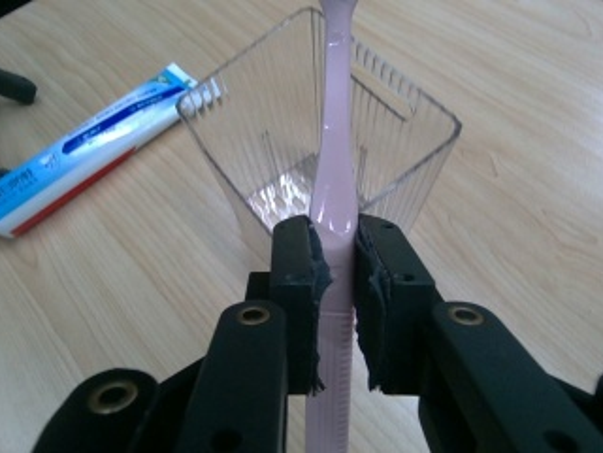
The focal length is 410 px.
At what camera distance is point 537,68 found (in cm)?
33.4

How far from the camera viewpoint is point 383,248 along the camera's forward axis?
0.283ft

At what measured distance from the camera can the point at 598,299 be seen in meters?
0.248

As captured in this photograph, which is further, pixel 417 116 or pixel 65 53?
pixel 65 53

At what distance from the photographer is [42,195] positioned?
0.290 meters

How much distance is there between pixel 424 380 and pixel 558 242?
240 millimetres

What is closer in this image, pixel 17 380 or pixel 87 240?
pixel 17 380

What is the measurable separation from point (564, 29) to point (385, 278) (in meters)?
0.387

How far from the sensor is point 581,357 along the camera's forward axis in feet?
0.768

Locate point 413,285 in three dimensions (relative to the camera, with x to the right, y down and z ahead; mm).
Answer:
(20, 11, 75)

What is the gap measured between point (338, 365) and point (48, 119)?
373 mm

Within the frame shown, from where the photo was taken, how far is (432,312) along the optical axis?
73 mm

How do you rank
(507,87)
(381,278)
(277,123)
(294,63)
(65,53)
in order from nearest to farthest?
(381,278) < (294,63) < (277,123) < (507,87) < (65,53)

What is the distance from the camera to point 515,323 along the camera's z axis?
24.6 cm

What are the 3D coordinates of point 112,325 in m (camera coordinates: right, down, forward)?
(-0.125, 0.065, 0.267)

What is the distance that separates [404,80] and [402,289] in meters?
0.140

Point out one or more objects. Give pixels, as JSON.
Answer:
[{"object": "clear square plastic cup", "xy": [313, 142]}, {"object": "pink toothbrush", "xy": [332, 178]}]

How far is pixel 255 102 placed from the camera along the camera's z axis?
0.239m
